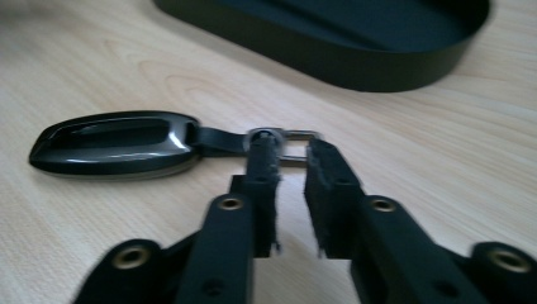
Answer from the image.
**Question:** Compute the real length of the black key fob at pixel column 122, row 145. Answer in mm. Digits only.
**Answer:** 78

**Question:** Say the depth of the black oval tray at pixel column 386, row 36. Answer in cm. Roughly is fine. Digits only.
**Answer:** 21

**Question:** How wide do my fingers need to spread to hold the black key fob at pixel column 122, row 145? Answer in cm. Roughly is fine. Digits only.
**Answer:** 3

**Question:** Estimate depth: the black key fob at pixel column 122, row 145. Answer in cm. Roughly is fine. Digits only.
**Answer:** 14

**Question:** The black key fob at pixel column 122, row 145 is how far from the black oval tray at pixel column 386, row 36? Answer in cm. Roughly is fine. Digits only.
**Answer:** 20

